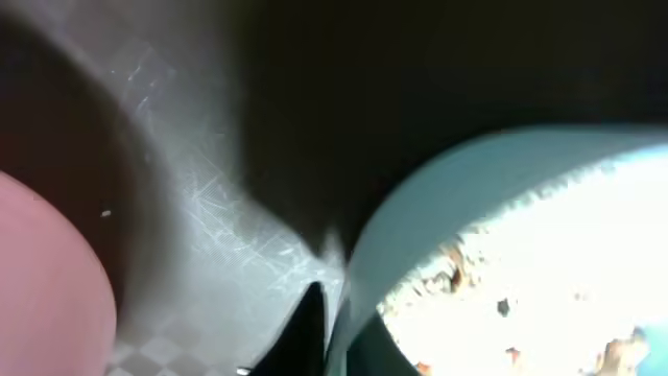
**Question:** From this vantage point, how far off is the light blue bowl located at (491, 198)?
**Answer:** Roughly 81 millimetres from the viewpoint.

**Question:** what is distance of the spot at pixel (638, 342) to the camera
**Answer:** Approximately 107 millimetres.

**Question:** Depth reading at the spot at pixel (372, 103)?
**Answer:** Roughly 89 millimetres.

**Question:** Find the distance between the spot at pixel (429, 81) and the camera.
**Answer:** Roughly 87 millimetres from the viewpoint.

**Question:** So how far away from us is the spot at pixel (545, 205) in this picture?
**Answer:** Looks like 89 millimetres.

**Question:** The spot at pixel (94, 302) closer than 200 millimetres to the lens? (Y/N)
**Answer:** Y

